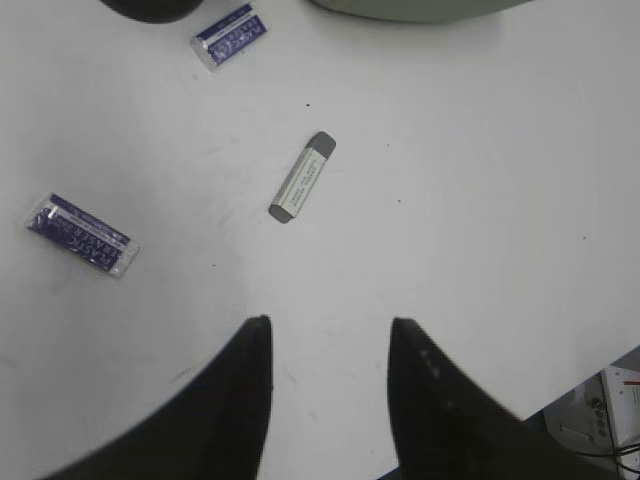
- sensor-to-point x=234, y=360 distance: 9.4 cm
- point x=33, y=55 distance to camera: 24.1 cm
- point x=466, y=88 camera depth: 40.8 cm
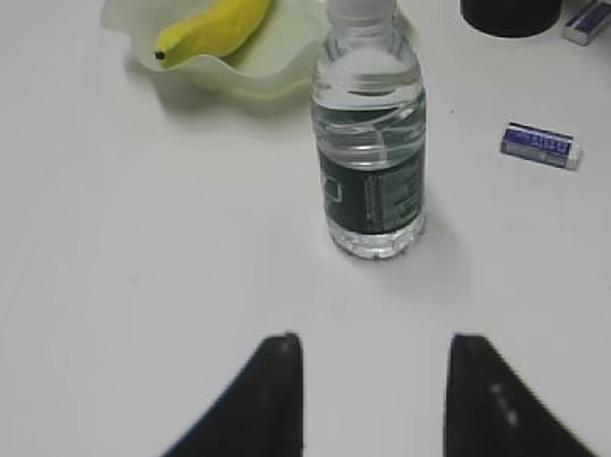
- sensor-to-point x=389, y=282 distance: 43.2 cm
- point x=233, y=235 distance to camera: 46.5 cm
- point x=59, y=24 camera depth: 62.8 cm
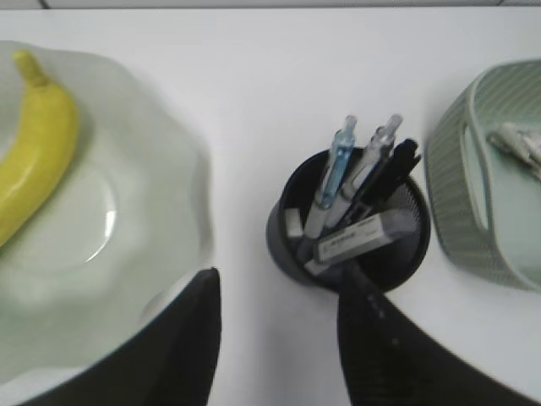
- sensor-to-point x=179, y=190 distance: 27.3 cm
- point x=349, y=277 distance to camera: 11.1 cm
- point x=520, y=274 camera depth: 23.5 cm
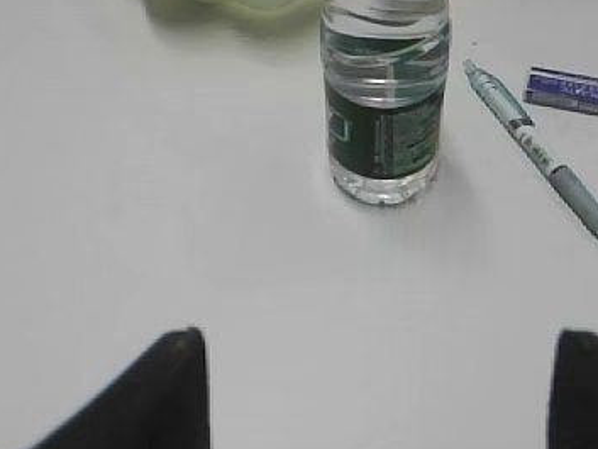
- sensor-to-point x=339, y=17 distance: 34.2 cm
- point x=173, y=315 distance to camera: 40.3 cm
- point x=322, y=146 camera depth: 45.8 cm
